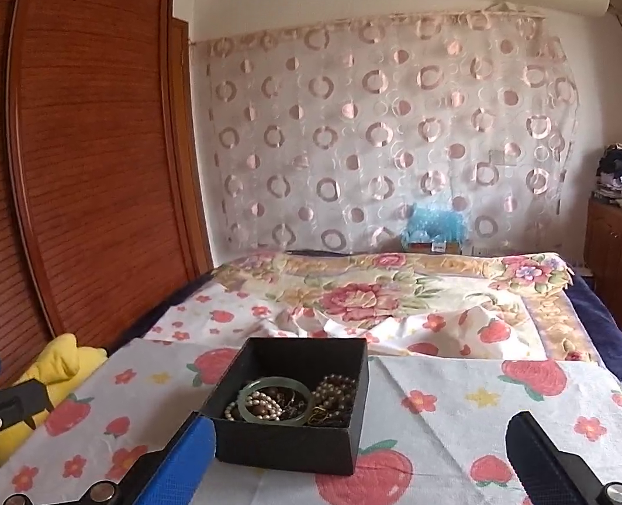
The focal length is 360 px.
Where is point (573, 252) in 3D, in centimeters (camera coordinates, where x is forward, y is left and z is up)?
(180.4, -160.0, 6.6)

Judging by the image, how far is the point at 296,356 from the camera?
36.5cm

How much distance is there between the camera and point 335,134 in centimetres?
207.5

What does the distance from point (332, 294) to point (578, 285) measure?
0.92 metres

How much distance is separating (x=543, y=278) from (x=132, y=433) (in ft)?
4.35

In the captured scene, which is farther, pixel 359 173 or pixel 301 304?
pixel 359 173

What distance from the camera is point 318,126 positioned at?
2.09 meters

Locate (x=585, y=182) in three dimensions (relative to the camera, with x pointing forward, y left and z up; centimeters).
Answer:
(167.3, -159.5, 50.3)

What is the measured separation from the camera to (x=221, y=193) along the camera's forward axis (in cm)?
239.3

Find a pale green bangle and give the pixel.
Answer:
(275, 398)

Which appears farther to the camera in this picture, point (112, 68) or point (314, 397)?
point (112, 68)

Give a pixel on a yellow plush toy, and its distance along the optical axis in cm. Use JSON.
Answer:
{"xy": [59, 366], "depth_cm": 56.9}

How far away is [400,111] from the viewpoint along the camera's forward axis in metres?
1.93

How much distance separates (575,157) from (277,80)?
1836 millimetres

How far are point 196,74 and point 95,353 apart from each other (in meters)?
2.10

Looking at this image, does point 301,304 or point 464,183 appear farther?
point 464,183

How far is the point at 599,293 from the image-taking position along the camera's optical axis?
1544 millimetres

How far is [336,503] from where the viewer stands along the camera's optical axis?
222 millimetres

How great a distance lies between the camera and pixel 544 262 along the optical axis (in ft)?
3.90
